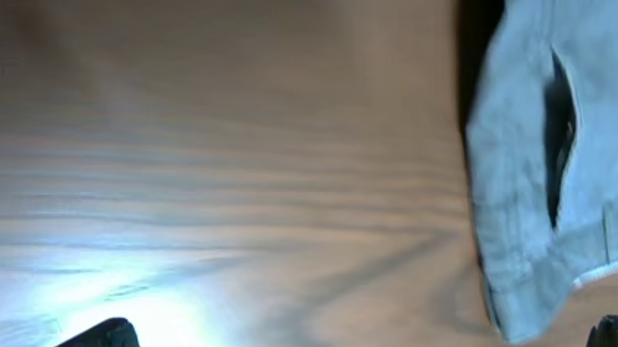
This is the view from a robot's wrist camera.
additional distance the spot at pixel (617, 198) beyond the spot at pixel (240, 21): 131 mm
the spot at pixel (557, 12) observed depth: 251 mm
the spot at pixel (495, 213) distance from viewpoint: 263 mm
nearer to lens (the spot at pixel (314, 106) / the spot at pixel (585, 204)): the spot at pixel (314, 106)
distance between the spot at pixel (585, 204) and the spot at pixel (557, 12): 131 mm
